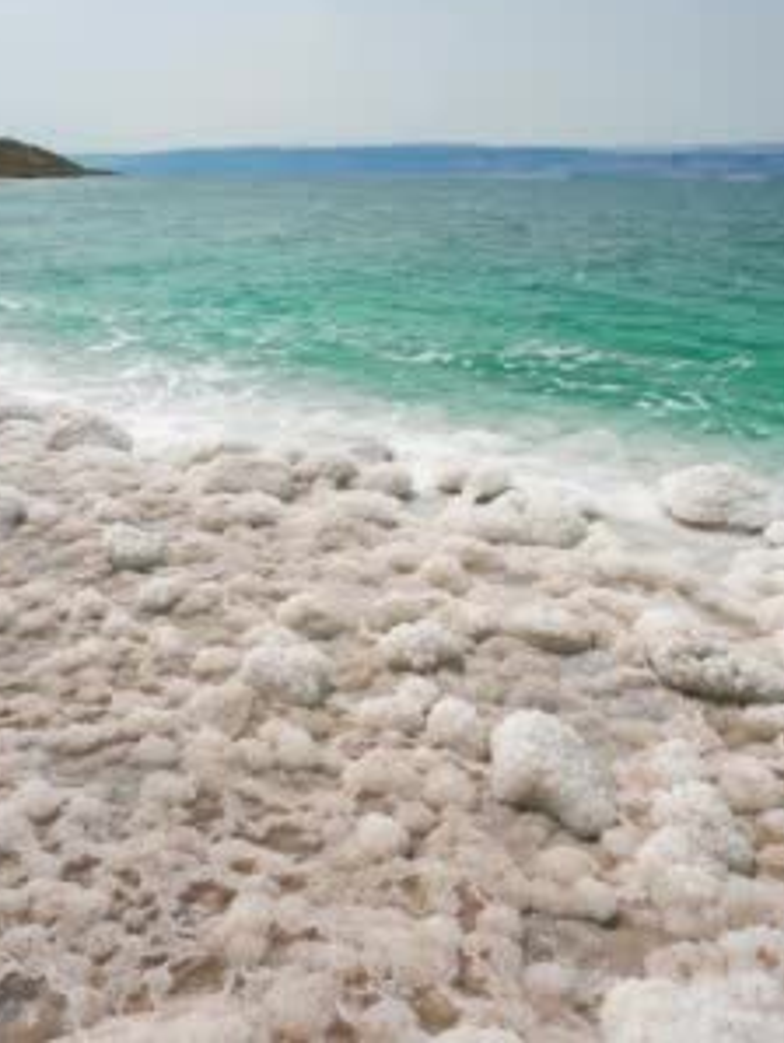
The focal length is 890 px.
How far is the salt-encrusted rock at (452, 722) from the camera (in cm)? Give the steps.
Edge pixels: (426, 714), (487, 733)
Real span ≈ 25.3 cm
Apparent span = √((487 − 426)² + (733 − 714)²) = 64 px
Distance = focal length × real span ÷ apparent span = 890 × 25.3 ÷ 64 = 351.8 cm
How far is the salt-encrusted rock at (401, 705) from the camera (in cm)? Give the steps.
Edge pixels: (356, 723), (435, 682)
Real span ≈ 36.9 cm
Apparent span = √((435 − 356)² + (723 − 682)²) = 89 px
Distance = focal length × real span ÷ apparent span = 890 × 36.9 ÷ 89 = 369.0 cm
